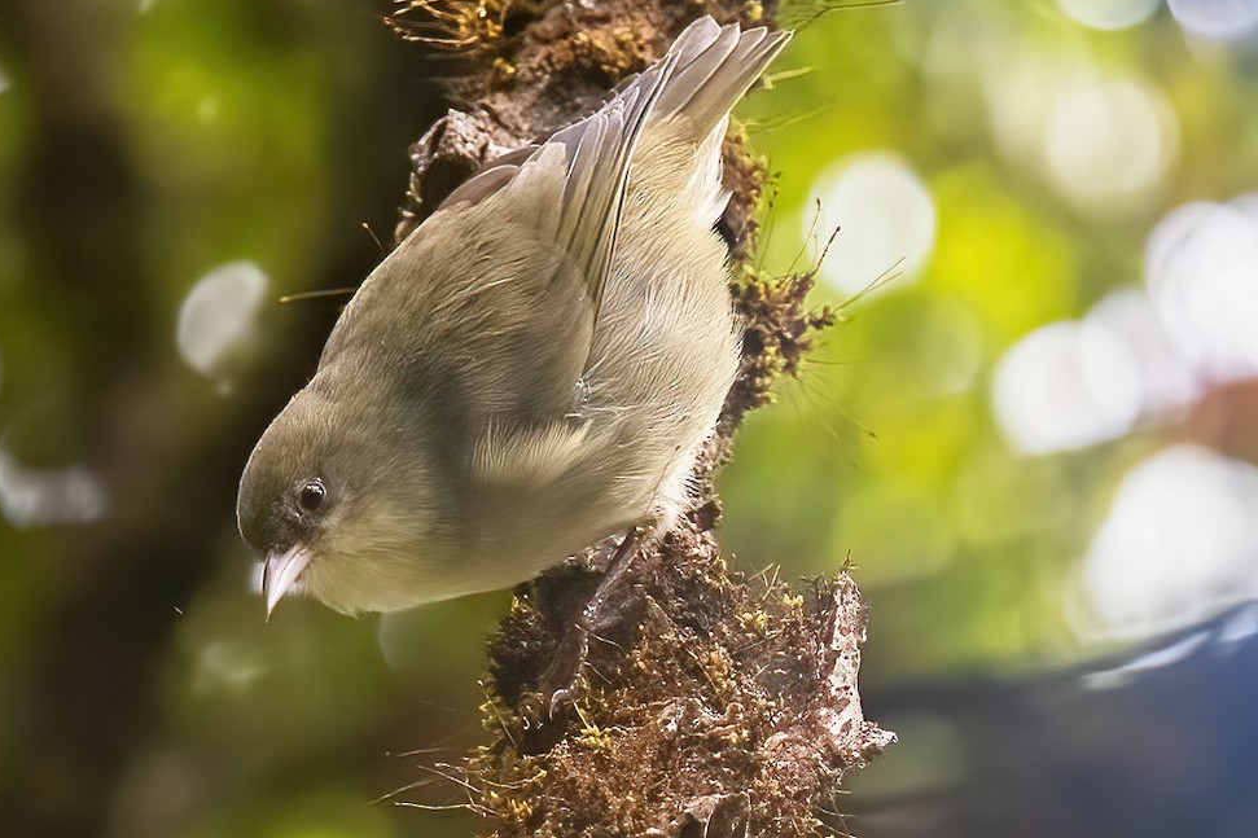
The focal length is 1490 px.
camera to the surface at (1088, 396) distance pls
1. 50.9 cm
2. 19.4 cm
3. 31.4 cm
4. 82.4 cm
2

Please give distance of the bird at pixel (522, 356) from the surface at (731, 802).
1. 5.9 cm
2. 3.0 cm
1

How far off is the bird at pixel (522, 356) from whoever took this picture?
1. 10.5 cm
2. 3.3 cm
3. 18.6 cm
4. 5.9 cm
3

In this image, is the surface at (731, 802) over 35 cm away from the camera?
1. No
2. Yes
1

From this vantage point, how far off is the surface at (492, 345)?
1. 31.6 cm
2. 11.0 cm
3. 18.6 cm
3

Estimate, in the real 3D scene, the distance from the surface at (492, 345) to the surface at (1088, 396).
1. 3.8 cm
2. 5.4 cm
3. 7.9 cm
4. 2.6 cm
3

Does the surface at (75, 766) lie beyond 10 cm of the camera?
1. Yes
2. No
1

